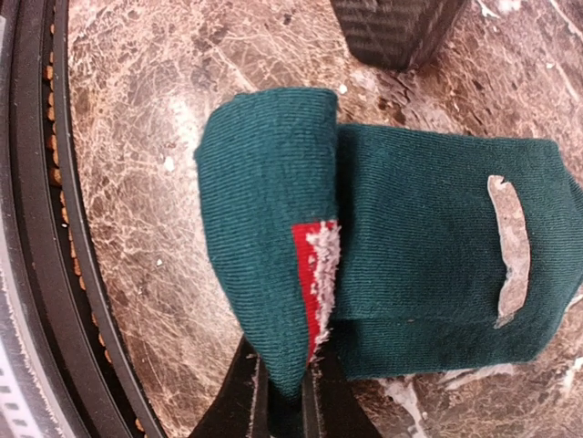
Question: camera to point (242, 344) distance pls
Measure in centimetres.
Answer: 6

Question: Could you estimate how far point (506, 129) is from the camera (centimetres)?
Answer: 9

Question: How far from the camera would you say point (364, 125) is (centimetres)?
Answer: 9

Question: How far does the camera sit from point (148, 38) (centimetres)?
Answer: 10

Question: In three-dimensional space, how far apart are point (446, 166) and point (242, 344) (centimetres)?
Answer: 7

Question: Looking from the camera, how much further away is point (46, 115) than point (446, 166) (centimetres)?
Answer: 3

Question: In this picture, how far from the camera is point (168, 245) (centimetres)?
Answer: 10

